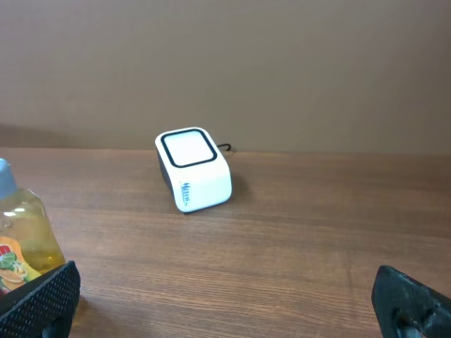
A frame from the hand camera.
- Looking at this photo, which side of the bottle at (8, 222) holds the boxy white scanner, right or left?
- Right
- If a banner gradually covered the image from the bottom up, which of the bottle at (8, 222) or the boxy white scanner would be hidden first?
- The bottle
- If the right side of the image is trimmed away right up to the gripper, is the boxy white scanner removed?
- No
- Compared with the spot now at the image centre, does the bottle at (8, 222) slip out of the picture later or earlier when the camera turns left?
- Later
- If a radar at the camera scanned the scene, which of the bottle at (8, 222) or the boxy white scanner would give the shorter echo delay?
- The bottle
